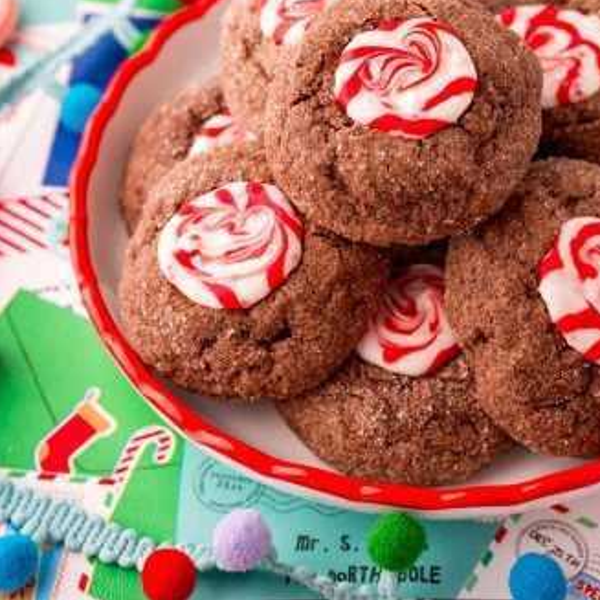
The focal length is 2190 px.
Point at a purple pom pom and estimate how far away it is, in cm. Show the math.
Location: (241, 542)
Edge pixels: (224, 571), (257, 512)
Size in the image = √((257 - 224)² + (571 - 512)²) = 68 px
Real size ≈ 1.3 cm
Distance from the camera = focal length · real size / size in the image = 2190 · 1.3 / 68 = 41.9 cm
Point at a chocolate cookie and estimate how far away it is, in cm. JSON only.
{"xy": [578, 312], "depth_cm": 42.2}
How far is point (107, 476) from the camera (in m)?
0.46
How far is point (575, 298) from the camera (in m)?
0.42
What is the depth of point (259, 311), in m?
0.43
